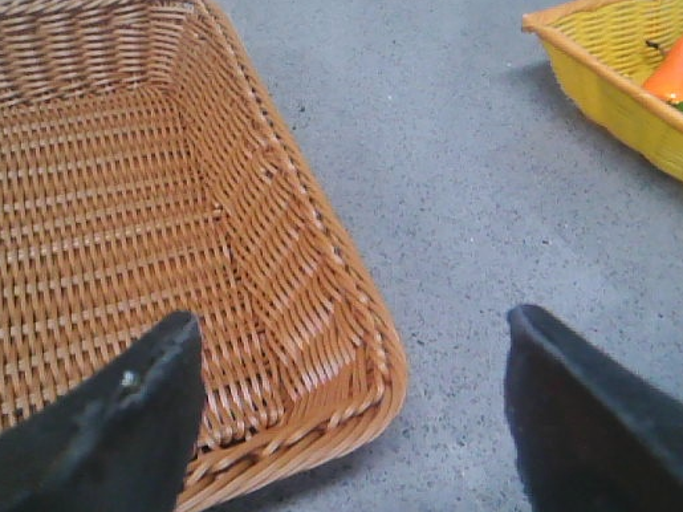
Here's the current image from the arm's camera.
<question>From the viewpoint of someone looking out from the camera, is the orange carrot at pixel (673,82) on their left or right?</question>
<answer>right</answer>
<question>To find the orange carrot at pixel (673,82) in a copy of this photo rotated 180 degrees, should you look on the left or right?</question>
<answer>left</answer>
